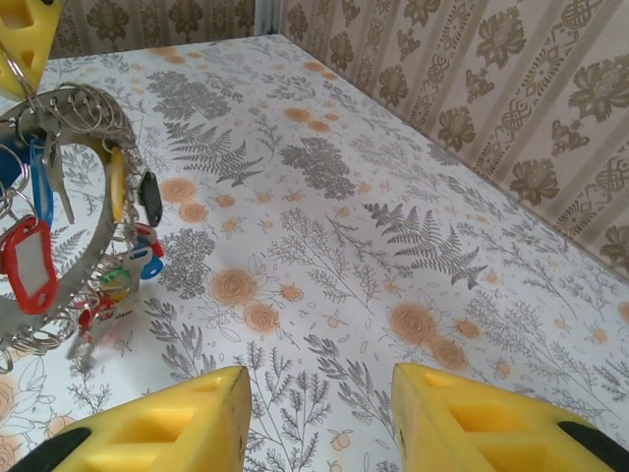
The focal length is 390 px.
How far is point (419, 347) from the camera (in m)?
0.350
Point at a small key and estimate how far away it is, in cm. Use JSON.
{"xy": [134, 261], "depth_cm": 27.3}
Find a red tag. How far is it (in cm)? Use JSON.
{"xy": [27, 256], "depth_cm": 16.1}
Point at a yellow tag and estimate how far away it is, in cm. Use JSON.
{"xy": [116, 156], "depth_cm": 20.7}
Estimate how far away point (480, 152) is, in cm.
58.0
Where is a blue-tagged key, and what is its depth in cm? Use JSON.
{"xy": [42, 192], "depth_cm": 16.5}
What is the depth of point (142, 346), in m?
0.307
